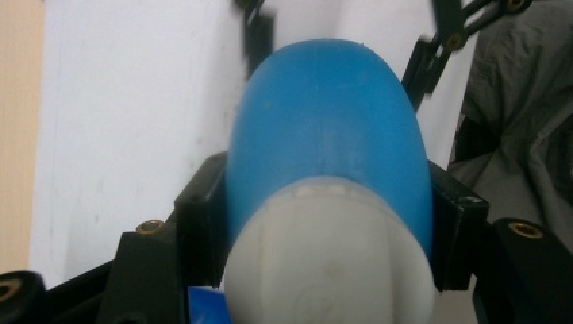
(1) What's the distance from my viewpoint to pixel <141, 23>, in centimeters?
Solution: Around 34.5 cm.
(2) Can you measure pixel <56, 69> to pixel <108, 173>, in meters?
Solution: Around 0.144 m.
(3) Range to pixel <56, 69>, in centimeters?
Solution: Around 36.1 cm.
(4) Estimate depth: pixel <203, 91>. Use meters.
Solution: Around 0.346 m.
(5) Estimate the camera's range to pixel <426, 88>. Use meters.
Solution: Around 0.134 m.
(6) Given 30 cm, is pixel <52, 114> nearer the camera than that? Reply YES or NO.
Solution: NO.
